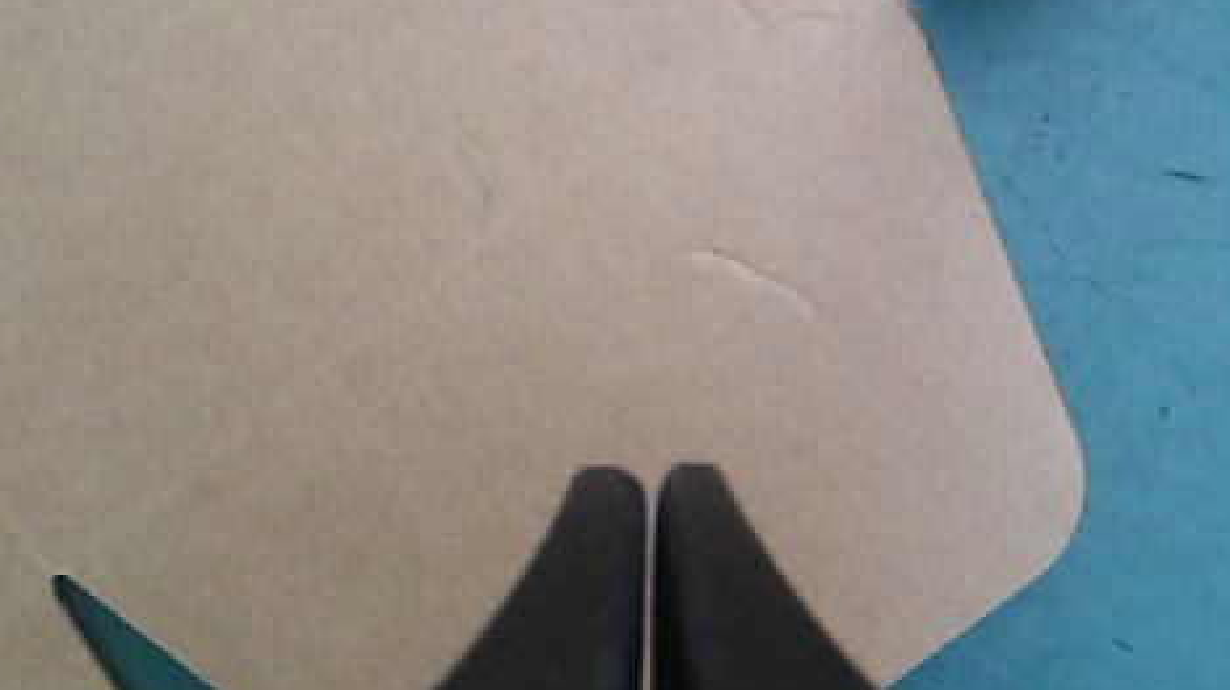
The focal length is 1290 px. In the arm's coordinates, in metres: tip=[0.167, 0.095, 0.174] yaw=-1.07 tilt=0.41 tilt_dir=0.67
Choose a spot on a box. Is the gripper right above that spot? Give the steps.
Box: pixel (318, 48)
Spot straight below the gripper: (672, 437)
Gap right in the picture: about -0.062 m
Gap up in the picture: about 0.064 m
Picture right, in the arm's axes = (cos(yaw), sin(yaw)) = (cos(-1.07), sin(-1.07)) = (0.480, -0.877)
Picture up, in the arm's axes = (-sin(yaw), cos(yaw)) = (0.877, 0.480)
Move = gap right * picture right + gap up * picture up = -0.062 * (0.480, -0.877) + 0.064 * (0.877, 0.480) = (0.026, 0.085) m
Target = tip + move = (0.167, 0.095) + (0.026, 0.085) = (0.193, 0.180) m
Distance to move = sqrt(0.026^2 + 0.085^2) = 0.089 m
Lined up (within 0.02 m)? 0.089 >= 0.02, so no
